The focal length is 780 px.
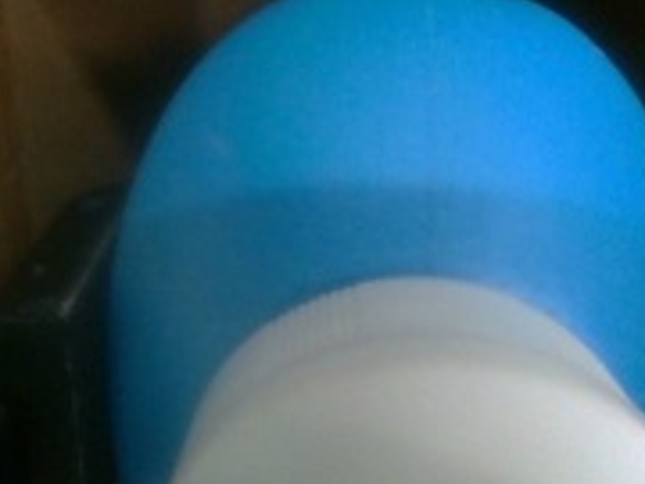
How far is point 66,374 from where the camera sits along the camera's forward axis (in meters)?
0.073

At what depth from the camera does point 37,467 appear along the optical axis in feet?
0.248

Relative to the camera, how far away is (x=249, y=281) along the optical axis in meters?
0.073

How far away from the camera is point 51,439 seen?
0.245 ft
